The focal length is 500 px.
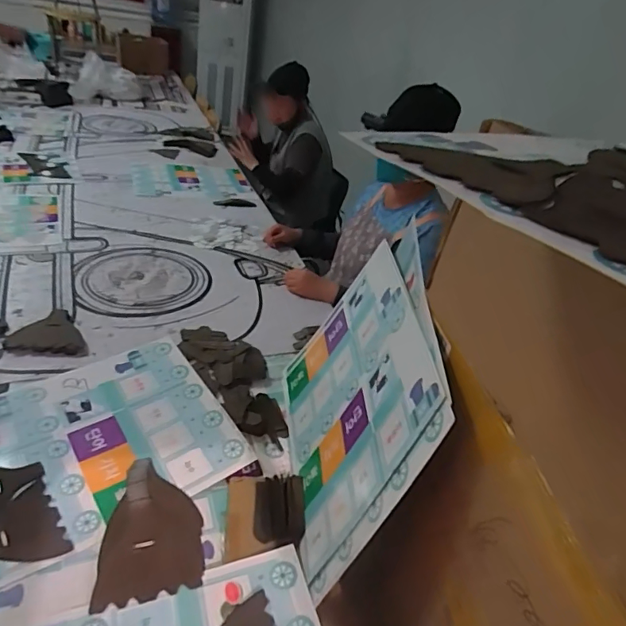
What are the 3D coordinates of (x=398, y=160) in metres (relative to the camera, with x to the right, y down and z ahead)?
(0.063, -0.112, 0.366)

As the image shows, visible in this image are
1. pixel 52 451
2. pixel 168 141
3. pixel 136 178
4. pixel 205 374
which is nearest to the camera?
pixel 52 451

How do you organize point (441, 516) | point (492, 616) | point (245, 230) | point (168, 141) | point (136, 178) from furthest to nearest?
1. point (168, 141)
2. point (136, 178)
3. point (245, 230)
4. point (441, 516)
5. point (492, 616)

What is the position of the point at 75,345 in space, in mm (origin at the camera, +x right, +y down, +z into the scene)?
(-507, 70, 1062)

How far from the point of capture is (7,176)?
1.832m

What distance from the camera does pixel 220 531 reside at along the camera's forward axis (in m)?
0.774

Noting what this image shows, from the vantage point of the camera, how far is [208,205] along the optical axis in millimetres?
1867

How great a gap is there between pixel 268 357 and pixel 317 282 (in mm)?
333

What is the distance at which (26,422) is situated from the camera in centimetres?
88.6

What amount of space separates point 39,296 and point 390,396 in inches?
37.84

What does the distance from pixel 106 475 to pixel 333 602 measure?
412mm

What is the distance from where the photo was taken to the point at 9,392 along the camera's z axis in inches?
37.11

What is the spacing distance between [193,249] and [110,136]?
1.310m

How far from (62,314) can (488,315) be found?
978 millimetres

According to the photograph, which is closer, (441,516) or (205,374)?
(441,516)

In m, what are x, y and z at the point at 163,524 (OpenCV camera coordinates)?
(-0.221, 0.312, 0.737)

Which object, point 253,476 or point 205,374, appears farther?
point 205,374

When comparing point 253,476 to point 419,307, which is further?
point 253,476

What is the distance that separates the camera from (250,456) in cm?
88.0

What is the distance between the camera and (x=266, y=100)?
225.7 centimetres

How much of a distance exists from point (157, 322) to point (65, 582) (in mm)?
624

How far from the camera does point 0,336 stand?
1.076 m

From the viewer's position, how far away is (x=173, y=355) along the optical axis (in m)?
1.060
